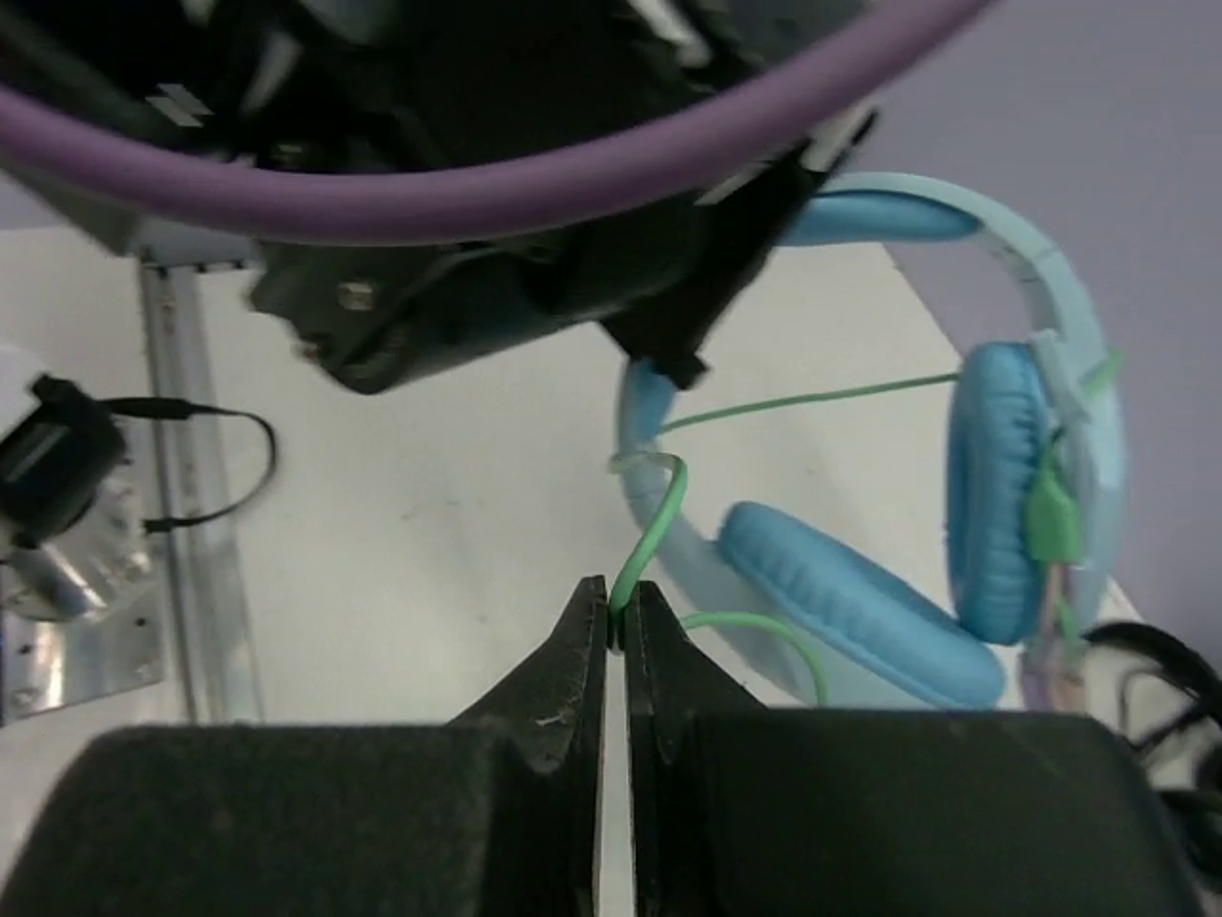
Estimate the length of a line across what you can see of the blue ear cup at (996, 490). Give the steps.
True size ≈ 10.7 cm
Opposite edges: (989, 640), (1003, 345)
Size in the image = √((1003 - 989)² + (640 - 345)²) = 295 px
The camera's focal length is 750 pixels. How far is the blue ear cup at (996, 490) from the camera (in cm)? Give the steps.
Depth = focal length × true size / size in the image = 750 × 10.7 / 295 = 27.2 cm
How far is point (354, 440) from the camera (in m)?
0.57
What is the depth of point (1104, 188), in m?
0.62
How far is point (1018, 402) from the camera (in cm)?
25.8
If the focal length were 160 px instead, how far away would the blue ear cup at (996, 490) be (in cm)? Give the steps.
Depth = focal length × true size / size in the image = 160 × 10.7 / 295 = 5.8 cm
